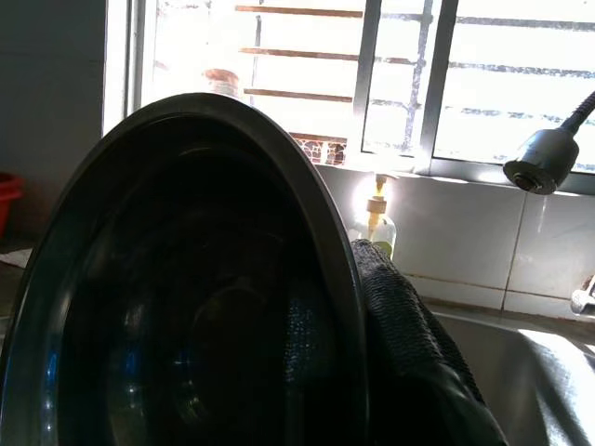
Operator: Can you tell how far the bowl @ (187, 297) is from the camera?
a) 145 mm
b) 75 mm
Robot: a
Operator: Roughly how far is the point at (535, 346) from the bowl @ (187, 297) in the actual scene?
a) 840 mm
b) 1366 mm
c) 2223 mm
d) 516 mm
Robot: d
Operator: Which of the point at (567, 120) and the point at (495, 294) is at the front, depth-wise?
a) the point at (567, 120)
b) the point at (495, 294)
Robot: a
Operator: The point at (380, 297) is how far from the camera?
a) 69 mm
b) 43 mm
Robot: a
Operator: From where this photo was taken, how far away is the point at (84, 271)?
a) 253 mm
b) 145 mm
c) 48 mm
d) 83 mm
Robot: b
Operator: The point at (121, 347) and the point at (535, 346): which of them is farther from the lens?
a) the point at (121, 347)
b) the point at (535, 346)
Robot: b
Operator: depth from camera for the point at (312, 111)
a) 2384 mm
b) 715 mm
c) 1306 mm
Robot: b
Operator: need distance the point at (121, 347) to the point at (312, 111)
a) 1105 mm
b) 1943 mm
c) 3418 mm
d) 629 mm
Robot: d
